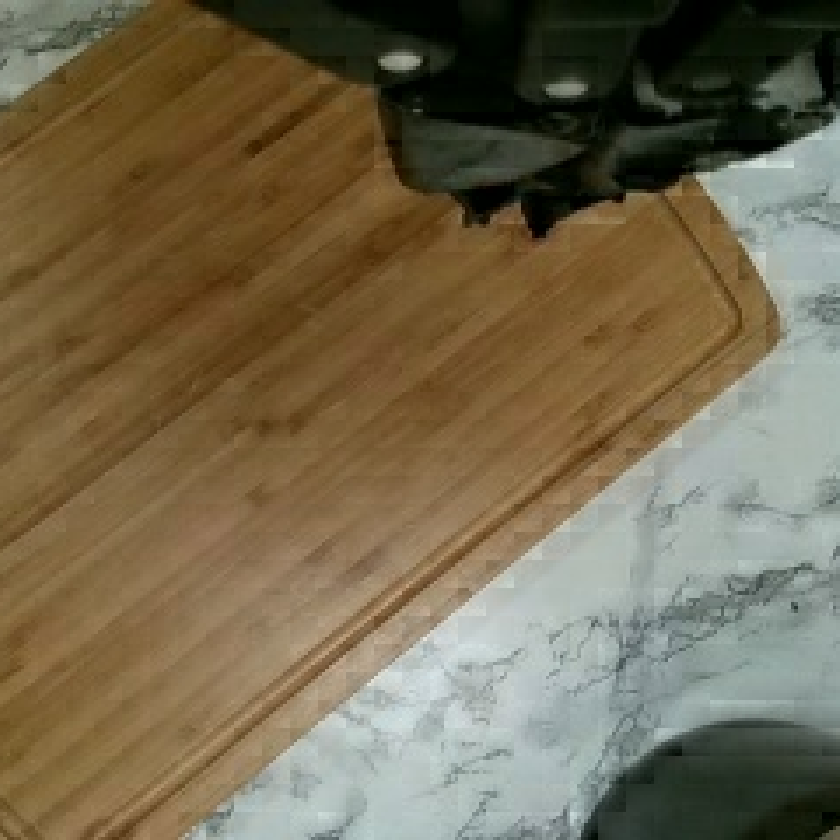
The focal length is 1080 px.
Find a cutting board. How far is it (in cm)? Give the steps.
Location: (229, 456)
Endpoints: (14, 105), (411, 634)
Apparent size = sqrt((411 - 14)^2 + (634 - 105)^2) = 661 px
Physical size ≈ 29.1 cm
Distance from the camera = focal length * physical size / apparent size = 1080 * 29.1 / 661 = 47.5 cm
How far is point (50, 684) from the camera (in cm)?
44.5
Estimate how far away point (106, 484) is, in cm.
45.6
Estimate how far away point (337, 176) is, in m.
0.48
